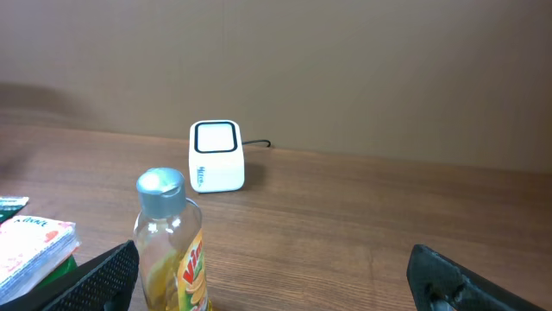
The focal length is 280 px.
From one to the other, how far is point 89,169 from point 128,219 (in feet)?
0.668

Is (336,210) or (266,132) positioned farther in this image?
(266,132)

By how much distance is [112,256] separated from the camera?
0.081 metres

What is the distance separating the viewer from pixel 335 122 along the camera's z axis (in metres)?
0.599

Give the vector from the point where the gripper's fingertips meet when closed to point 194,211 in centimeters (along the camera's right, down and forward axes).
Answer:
(-6.1, 0.9, 12.2)

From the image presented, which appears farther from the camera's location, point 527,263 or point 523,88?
point 523,88

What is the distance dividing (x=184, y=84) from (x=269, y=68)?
7.73 inches

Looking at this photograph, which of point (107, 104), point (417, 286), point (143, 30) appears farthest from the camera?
point (107, 104)

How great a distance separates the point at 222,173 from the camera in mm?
459

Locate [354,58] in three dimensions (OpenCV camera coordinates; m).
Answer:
(0.156, -0.186, 0.538)

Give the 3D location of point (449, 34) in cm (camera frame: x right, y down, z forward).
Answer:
(31.5, -21.5, 49.4)

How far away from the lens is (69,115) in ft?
2.315

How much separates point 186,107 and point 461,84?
569 millimetres

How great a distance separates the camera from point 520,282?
0.325 meters

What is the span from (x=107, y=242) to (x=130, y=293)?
322 mm

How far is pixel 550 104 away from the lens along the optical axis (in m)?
0.516

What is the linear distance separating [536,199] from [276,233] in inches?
18.34

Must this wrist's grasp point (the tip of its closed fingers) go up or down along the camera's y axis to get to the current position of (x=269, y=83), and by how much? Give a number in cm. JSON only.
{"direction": "up", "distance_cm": 18.4}

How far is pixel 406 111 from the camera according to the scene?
56.5cm

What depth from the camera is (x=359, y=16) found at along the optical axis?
0.505m

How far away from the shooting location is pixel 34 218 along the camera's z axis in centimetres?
22.6

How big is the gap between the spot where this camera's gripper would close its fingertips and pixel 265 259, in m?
0.265

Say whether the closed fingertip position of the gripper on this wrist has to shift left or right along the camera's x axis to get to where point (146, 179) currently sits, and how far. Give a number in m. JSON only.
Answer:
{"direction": "left", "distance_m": 0.085}

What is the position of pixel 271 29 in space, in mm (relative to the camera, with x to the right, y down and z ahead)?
(-4, -242, 540)

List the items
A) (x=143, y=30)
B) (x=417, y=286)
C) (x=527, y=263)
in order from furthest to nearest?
1. (x=143, y=30)
2. (x=527, y=263)
3. (x=417, y=286)

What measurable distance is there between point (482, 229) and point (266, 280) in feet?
1.082
